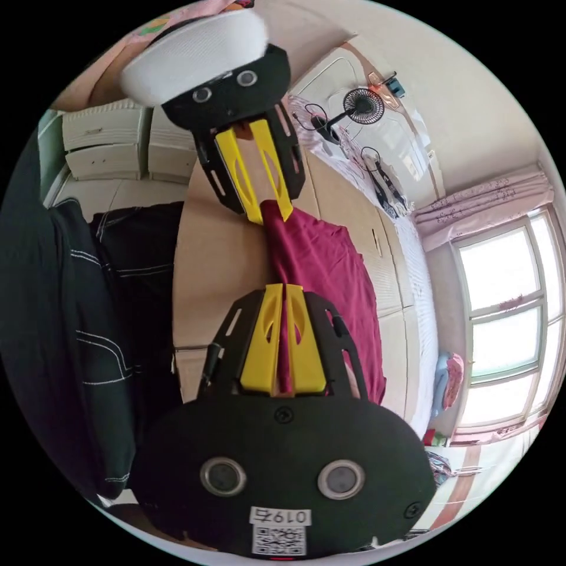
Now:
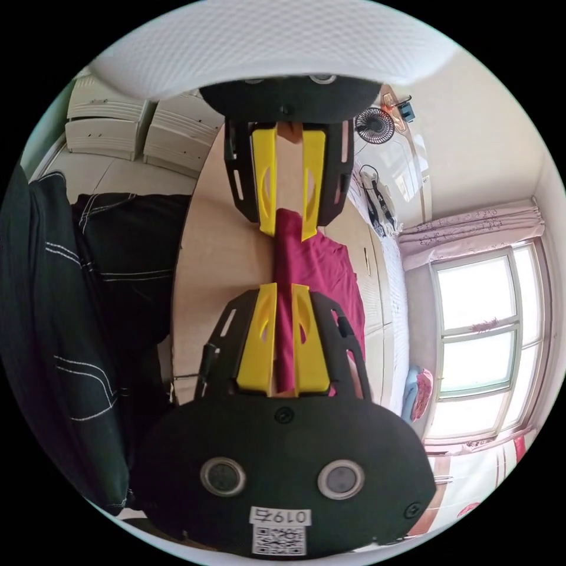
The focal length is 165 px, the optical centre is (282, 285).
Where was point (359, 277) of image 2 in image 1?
[366, 258]
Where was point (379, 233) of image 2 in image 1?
[391, 215]
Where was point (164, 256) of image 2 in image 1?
[171, 254]
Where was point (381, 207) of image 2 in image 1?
[388, 187]
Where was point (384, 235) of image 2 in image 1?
[396, 216]
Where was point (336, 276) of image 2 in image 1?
[336, 257]
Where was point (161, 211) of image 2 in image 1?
[165, 218]
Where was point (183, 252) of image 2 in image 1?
[180, 246]
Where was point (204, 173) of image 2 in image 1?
[194, 178]
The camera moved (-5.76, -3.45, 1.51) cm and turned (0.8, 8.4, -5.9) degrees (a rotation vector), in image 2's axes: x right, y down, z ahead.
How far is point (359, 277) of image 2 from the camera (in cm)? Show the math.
In image 1: (366, 258)
Lens distortion: too large to triangulate
Depth: about 66.2 cm
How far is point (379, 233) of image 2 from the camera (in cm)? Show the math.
In image 1: (391, 215)
Lens distortion: too large to triangulate
Depth: about 141.8 cm
